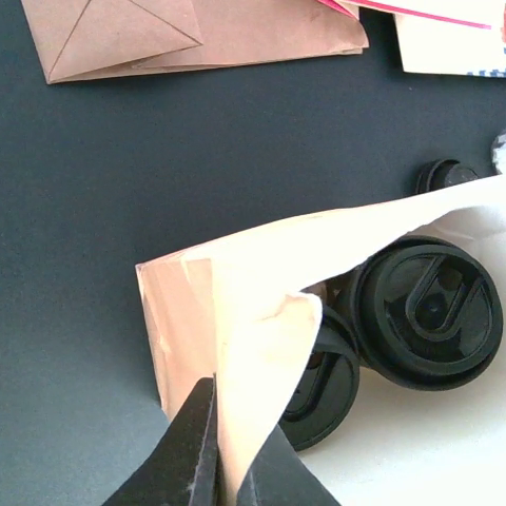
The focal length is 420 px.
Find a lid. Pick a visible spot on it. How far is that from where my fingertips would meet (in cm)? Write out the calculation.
Where the fingertips would meet: at (224, 398), depth ≈ 9.6 cm
Lid: at (320, 403), depth ≈ 21.9 cm
Forward = object depth - fingertip depth = 21.9 - 9.6 = 12.3 cm
Right of the fingertips ≈ 5.2 cm
Down from the fingertips ≈ 4.5 cm
Total distance = sqrt(forward^2 + right^2 + down^2) = sqrt(12.3^2 + 5.2^2 + 4.5^2) = 14.1 cm
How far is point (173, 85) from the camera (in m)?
0.331
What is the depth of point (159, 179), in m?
0.321
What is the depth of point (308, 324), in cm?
6.4
